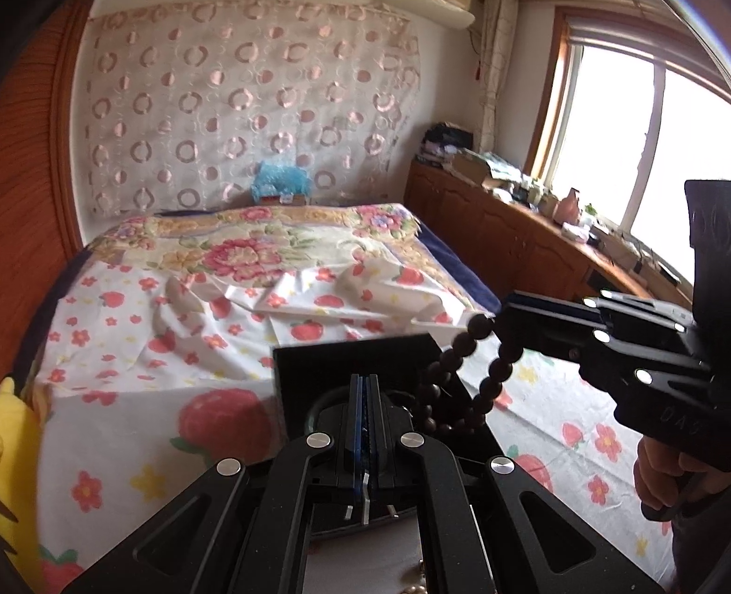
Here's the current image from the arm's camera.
The camera is separated from the black tray at (355, 363) by 0.2m.
In camera coordinates, the cluttered wooden cabinet at (505, 228) has a depth of 1.4m.
Of the point at (368, 184) and the point at (196, 105), the camera is farther from the point at (368, 184).
The image puts the point at (293, 143) at a depth of 1.7m.
Of the point at (375, 134) and the point at (564, 486), the one sitting further away is the point at (375, 134).
The point at (314, 199) sits 1.9m from the camera.
The point at (393, 190) sits 2.1m from the camera.
